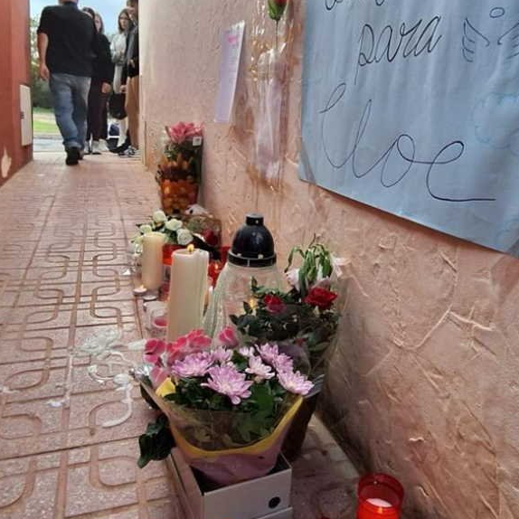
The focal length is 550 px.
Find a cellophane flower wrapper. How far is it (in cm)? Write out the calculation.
Position in the image: (221, 438)
Opposite edges: (141, 384), (276, 459)
Apparent size = √((276 - 141)² + (459 - 384)²) = 154 px
True size ≈ 20.5 cm
Distance = focal length × true size / apparent size = 550 × 20.5 / 154 = 73.2 cm
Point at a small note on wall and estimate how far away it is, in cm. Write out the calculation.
Position in the image: (228, 72)
Opposite edges: (221, 122), (236, 23)
Apparent size = √((236 - 221)² + (122 - 23)²) = 100 px
True size ≈ 30.9 cm
Distance = focal length × true size / apparent size = 550 × 30.9 / 100 = 169.9 cm
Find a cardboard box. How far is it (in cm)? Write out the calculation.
Position in the image: (232, 504)
Opposite edges: (182, 502), (291, 509)
Apparent size = √((291 - 182)² + (509 - 502)²) = 109 px
True size ≈ 15.1 cm
Distance = focal length × true size / apparent size = 550 × 15.1 / 109 = 76.2 cm
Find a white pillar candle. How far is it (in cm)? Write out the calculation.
Position in the image: (187, 291)
Opposite edges: (173, 341), (193, 248)
Apparent size = √((193 - 173)² + (341 - 248)²) = 95 px
True size ≈ 19.8 cm
Distance = focal length × true size / apparent size = 550 × 19.8 / 95 = 114.6 cm
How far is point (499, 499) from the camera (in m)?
0.63
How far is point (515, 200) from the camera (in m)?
0.60
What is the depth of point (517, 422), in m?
0.61
